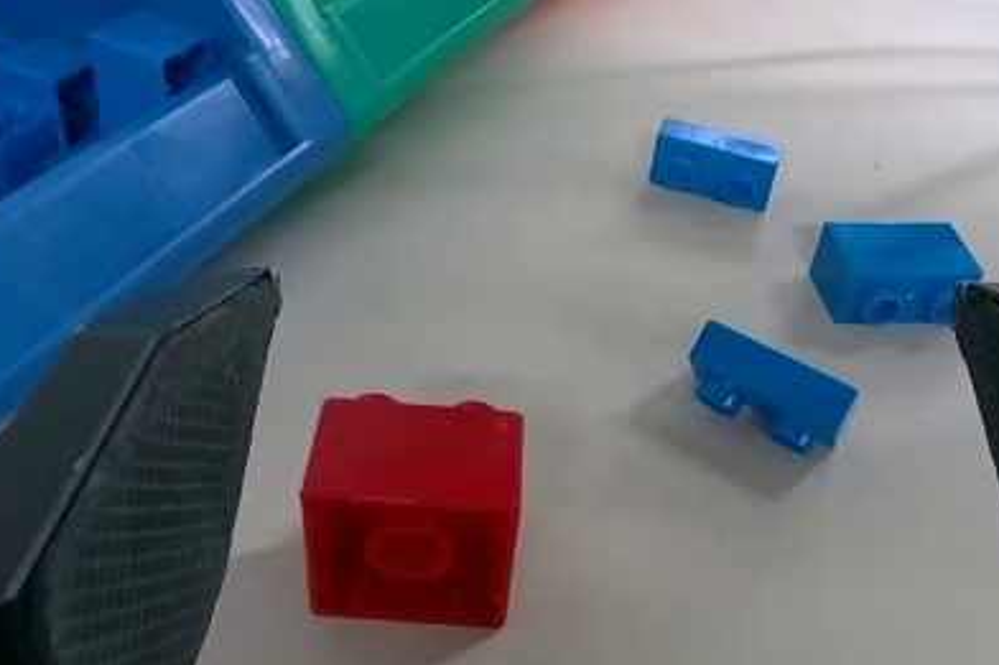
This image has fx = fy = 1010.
What's the minimum gripper opening that fits around the red block located at 411,513?

31 mm

what is distance of the red block located at 411,513 to the camera

142 mm

